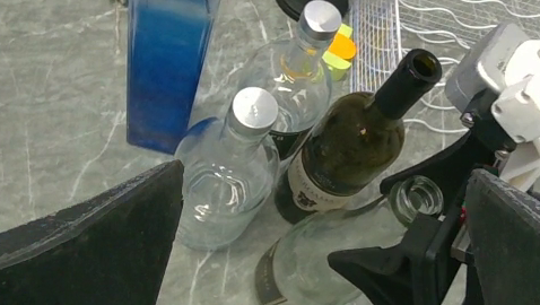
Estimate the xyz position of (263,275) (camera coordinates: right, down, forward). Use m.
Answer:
(-0.003, 0.113, 0.468)

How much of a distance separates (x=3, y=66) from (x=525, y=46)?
54.8 centimetres

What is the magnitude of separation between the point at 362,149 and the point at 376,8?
27.8 centimetres

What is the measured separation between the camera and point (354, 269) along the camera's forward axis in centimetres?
28.2

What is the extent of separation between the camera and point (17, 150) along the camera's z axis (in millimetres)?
535

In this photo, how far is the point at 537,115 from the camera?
0.587ft

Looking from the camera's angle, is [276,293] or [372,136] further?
[276,293]

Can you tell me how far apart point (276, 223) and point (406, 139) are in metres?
0.222

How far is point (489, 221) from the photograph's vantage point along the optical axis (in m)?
0.119

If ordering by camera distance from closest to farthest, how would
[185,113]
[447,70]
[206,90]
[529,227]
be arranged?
[529,227] < [185,113] < [206,90] < [447,70]

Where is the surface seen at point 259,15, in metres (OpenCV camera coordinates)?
(-0.013, -0.192, 0.680)

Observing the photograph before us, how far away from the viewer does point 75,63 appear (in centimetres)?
58.7

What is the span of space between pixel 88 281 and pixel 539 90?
0.551ft

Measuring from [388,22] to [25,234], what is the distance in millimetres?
535

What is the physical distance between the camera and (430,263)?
20.4 centimetres

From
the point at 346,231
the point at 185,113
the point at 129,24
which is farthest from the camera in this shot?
the point at 185,113

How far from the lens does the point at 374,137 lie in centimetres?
39.6

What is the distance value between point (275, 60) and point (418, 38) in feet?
1.220

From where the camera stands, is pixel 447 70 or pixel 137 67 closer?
pixel 137 67

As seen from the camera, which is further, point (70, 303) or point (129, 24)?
point (129, 24)

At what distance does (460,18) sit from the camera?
0.782 meters

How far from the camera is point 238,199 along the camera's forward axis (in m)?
0.417

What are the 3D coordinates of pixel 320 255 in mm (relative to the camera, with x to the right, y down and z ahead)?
(39, 77, 368)
